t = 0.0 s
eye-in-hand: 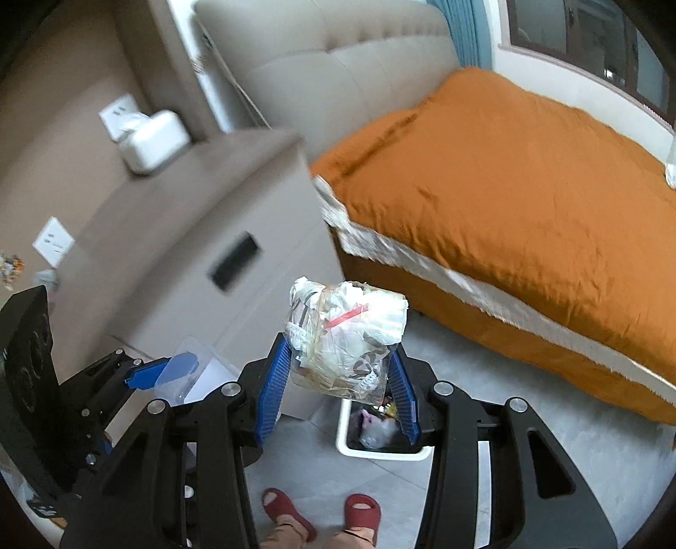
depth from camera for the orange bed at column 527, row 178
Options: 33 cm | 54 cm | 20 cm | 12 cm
54 cm
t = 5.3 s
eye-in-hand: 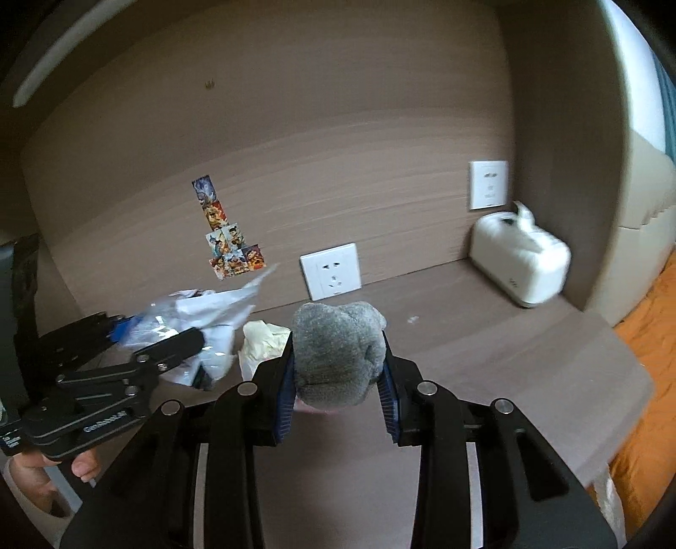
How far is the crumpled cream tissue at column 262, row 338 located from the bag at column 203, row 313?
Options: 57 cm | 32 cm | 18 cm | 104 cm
18 cm
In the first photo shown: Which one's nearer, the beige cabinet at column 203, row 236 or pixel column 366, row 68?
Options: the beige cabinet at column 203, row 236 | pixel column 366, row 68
the beige cabinet at column 203, row 236
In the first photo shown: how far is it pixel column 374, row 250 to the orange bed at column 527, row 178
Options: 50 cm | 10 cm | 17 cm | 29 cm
50 cm
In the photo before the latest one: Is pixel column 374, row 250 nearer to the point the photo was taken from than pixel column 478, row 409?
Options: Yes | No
No
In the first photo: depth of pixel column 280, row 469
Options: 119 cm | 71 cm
71 cm
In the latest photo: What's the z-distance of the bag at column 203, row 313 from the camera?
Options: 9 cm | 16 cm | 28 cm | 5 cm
16 cm
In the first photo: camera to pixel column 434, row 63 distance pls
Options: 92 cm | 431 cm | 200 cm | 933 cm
92 cm
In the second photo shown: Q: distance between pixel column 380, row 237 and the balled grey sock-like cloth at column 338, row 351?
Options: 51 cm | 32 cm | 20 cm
32 cm
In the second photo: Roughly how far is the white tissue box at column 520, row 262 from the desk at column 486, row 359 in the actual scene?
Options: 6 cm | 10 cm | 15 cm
15 cm
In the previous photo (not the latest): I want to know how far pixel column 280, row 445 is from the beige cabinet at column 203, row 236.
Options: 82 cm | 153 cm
82 cm
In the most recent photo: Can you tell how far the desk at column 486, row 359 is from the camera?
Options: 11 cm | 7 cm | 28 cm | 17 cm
28 cm
